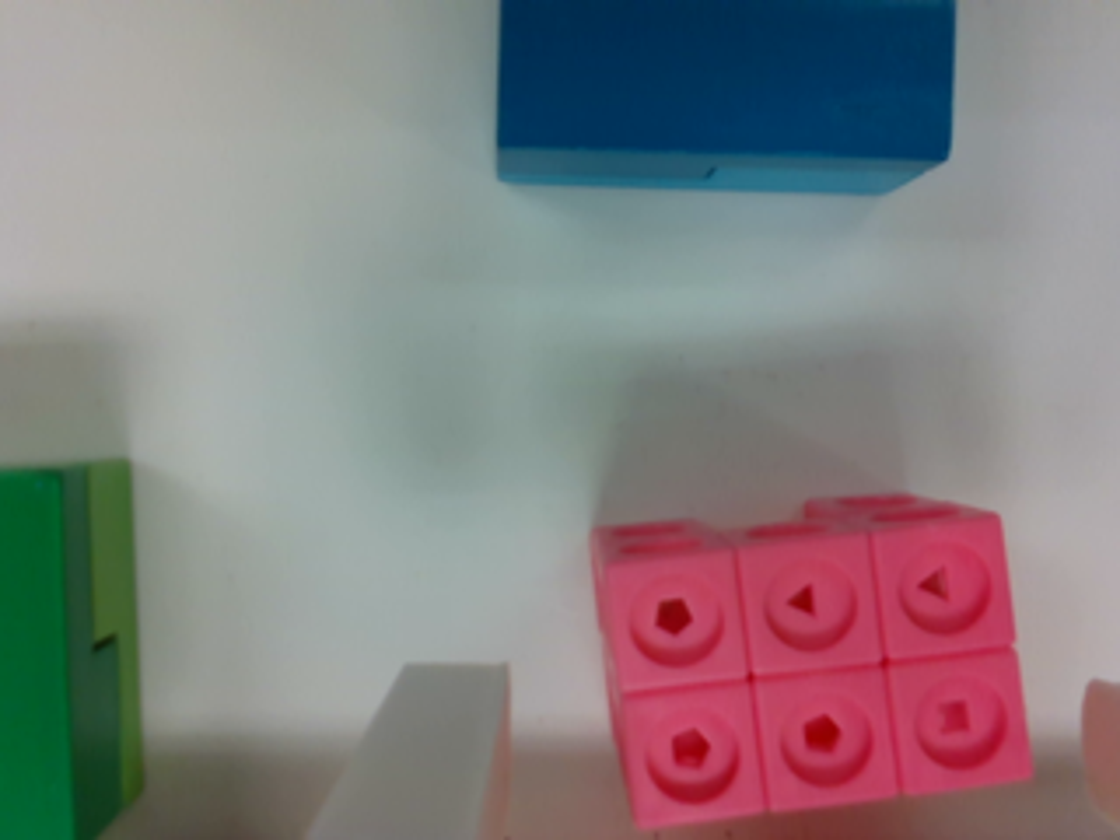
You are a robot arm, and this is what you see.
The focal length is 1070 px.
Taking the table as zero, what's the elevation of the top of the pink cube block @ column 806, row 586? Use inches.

1.5

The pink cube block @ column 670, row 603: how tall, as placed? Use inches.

1.5

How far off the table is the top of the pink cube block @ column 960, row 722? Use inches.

1.5

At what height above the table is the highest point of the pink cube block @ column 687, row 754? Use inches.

1.5

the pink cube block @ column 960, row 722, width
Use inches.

0.7

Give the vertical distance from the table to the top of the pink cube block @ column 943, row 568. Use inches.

1.5

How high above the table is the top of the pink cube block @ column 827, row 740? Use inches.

1.5

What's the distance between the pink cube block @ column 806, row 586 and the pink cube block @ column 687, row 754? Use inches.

1.2

